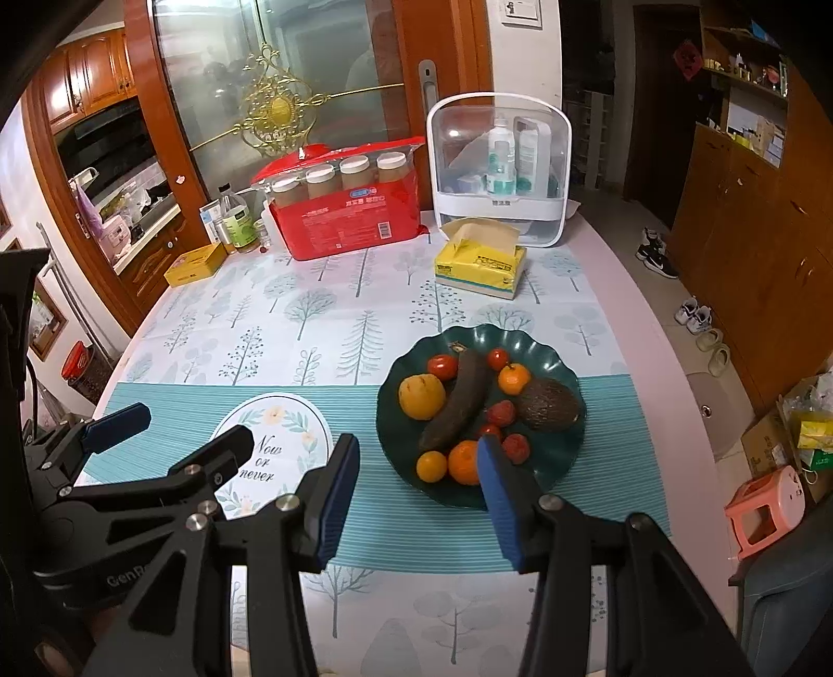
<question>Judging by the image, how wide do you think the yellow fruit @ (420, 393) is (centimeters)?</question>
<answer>Roughly 5.1 centimeters</answer>
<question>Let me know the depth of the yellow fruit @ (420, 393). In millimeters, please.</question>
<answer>Roughly 334 millimeters</answer>
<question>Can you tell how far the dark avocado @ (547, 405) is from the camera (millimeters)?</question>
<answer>Roughly 304 millimeters</answer>
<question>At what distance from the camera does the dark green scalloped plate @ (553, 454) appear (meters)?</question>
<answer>Roughly 0.306 meters</answer>
